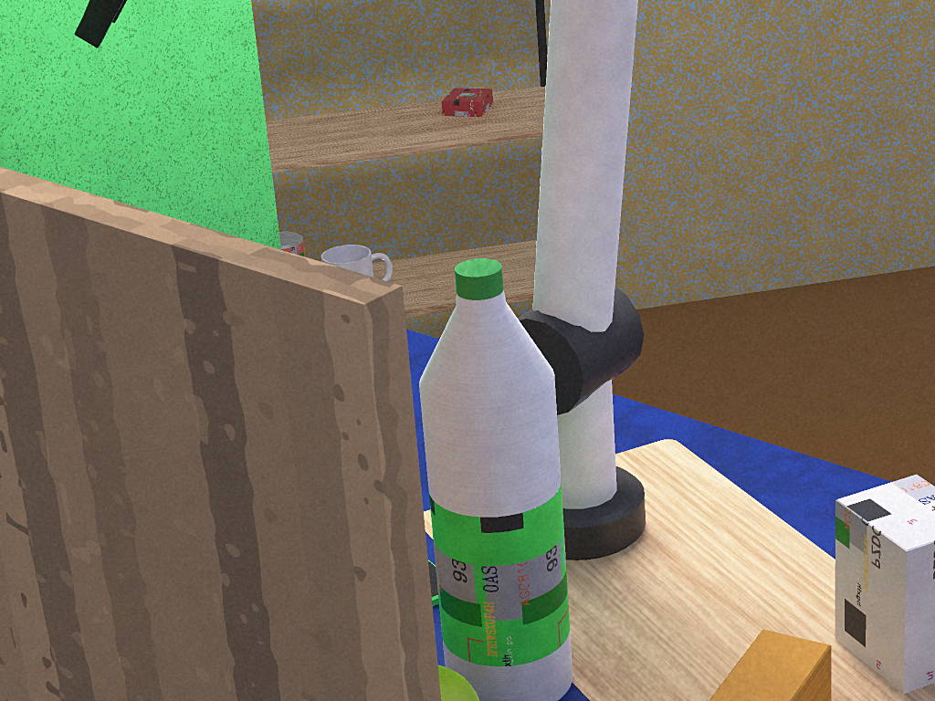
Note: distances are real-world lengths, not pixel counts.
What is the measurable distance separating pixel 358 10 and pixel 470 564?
2.446 metres

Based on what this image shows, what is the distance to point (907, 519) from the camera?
4.374ft

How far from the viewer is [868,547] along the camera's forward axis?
1340mm

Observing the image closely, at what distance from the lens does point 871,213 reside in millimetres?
3994

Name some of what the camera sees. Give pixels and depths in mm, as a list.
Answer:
- box (888, 580): 1327 mm

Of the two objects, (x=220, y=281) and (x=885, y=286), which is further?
(x=885, y=286)

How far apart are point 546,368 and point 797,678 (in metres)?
0.257

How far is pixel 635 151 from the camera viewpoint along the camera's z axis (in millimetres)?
3844

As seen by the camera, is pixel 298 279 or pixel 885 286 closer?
pixel 298 279

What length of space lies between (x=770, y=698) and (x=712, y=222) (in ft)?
8.923

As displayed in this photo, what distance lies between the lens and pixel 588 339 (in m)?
1.467

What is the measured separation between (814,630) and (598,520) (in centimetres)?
18.8

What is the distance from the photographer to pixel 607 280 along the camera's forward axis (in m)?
1.460

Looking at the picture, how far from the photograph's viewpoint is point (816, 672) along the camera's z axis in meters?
1.305

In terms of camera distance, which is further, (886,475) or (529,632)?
(886,475)

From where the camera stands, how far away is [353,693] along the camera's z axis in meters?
0.815

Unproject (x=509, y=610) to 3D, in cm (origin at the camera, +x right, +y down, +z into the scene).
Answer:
(2.7, 17.1, 132.2)

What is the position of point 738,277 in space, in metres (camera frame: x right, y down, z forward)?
(0.539, -0.146, 3.996)
